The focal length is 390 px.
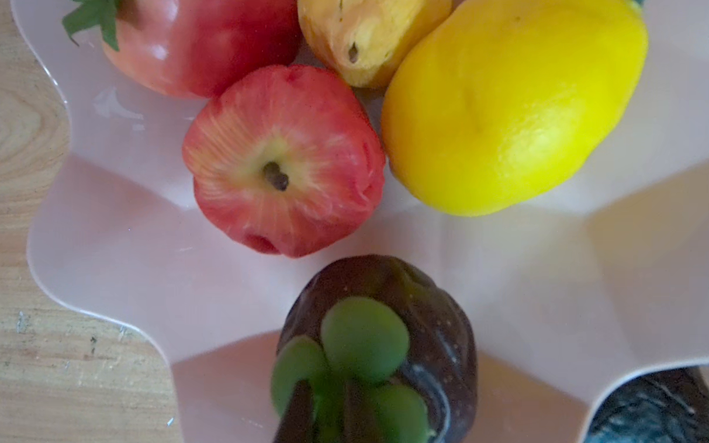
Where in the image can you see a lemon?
(512,100)

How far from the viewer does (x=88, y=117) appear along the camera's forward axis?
143mm

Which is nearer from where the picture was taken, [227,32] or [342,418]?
[342,418]

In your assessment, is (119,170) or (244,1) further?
(119,170)

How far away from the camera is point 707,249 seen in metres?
0.127

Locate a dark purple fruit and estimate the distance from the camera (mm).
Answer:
(439, 324), 113 mm

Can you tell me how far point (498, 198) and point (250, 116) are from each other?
8.0 centimetres

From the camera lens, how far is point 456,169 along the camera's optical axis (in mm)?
125

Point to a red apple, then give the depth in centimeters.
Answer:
[282, 159], 11.6 centimeters

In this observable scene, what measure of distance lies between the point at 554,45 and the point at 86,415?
28.2cm

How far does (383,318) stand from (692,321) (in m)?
0.095

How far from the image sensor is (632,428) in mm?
139

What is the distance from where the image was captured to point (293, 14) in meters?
0.142

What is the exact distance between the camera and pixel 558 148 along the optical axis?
114 mm

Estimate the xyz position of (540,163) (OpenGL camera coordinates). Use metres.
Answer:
(0.053, 0.016, -0.117)

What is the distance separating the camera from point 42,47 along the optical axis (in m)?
0.129

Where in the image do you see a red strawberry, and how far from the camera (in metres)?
(204, 2), 0.111 metres

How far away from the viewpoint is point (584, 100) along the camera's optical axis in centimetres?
10.8

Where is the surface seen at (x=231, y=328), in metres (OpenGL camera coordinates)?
(-0.053, -0.042, -0.168)

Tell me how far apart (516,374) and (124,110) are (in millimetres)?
176

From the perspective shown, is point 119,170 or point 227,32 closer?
point 227,32
